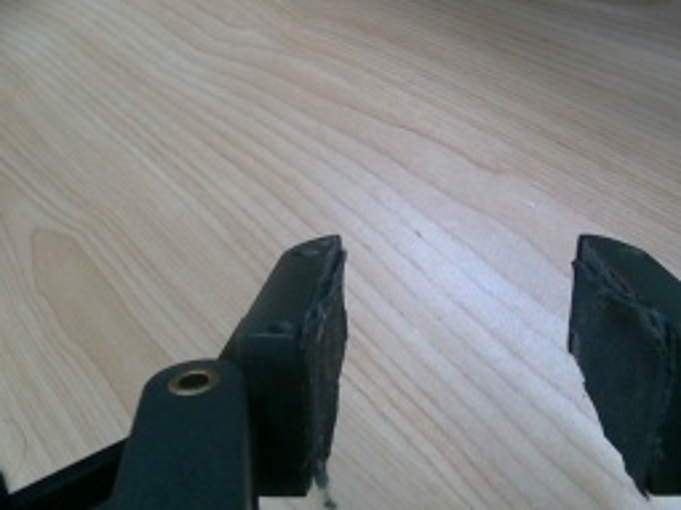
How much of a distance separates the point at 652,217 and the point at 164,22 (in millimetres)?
257

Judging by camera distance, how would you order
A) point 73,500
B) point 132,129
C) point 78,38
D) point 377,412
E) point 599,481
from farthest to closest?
point 78,38 > point 132,129 > point 377,412 > point 599,481 > point 73,500

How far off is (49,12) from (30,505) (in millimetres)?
364

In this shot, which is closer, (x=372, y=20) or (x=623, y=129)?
(x=623, y=129)

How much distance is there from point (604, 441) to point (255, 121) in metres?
0.179

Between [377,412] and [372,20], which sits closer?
[377,412]

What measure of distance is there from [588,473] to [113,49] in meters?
0.296

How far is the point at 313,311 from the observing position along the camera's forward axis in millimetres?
78

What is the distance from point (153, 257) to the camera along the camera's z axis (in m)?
0.228

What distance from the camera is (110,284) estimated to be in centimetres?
23.0

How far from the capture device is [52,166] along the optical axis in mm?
280

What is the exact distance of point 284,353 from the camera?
0.071 metres

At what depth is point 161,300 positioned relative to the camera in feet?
0.709

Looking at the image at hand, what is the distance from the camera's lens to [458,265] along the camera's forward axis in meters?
0.178

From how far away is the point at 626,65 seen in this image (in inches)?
7.54

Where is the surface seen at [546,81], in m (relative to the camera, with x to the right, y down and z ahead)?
(0.074, -0.063, 0.201)

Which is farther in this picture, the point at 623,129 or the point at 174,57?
the point at 174,57

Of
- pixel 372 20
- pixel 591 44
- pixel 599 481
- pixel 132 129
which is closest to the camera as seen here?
pixel 599 481

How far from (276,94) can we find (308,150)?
0.128 ft

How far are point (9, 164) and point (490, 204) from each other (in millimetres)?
231

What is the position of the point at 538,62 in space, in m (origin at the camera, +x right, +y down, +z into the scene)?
(0.073, -0.071, 0.206)

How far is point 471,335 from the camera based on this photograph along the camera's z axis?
6.53 inches

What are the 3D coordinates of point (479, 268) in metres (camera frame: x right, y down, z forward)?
(0.043, 0.004, 0.175)
